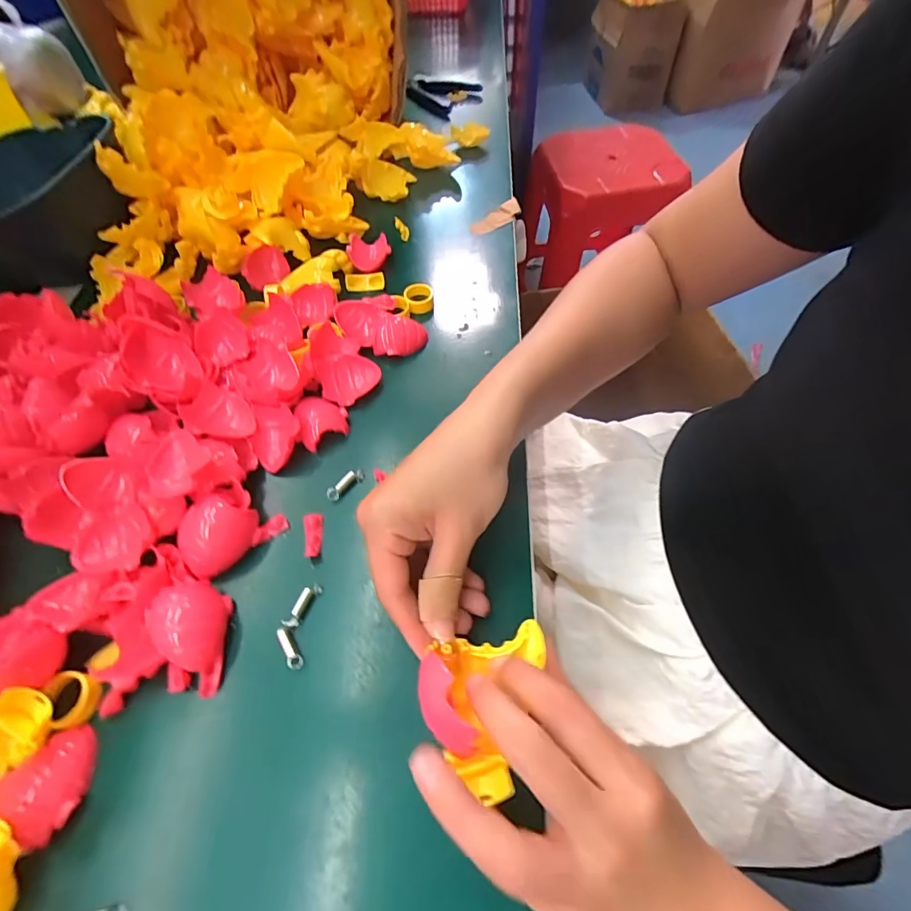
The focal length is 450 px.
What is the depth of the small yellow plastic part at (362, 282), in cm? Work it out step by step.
Edge pixels: (345, 284), (385, 281)
Physical size ~ 3.5 cm
Size in pixels = sqrt((385 - 345)**2 + (284 - 281)**2) = 40 px
Depth = focal length * physical size / size in pixels = 450 * 3.5 / 40 = 39.4 cm
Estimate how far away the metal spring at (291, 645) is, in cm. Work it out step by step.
Edge pixels: (281, 626), (298, 669)
Physical size ~ 2.4 cm
Size in pixels = sqrt((298 - 281)**2 + (669 - 626)**2) = 46 px
Depth = focal length * physical size / size in pixels = 450 * 2.4 / 46 = 23.5 cm
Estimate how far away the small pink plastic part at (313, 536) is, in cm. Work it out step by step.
Edge pixels: (313, 513), (313, 559)
Physical size ~ 2.8 cm
Size in pixels = 559 - 513 = 46 px
Depth = focal length * physical size / size in pixels = 450 * 2.8 / 46 = 27.4 cm
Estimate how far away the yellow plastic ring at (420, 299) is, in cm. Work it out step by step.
Edge pixels: (418, 282), (418, 315)
Physical size ~ 2.8 cm
Size in pixels = 315 - 282 = 33 px
Depth = focal length * physical size / size in pixels = 450 * 2.8 / 33 = 38.2 cm
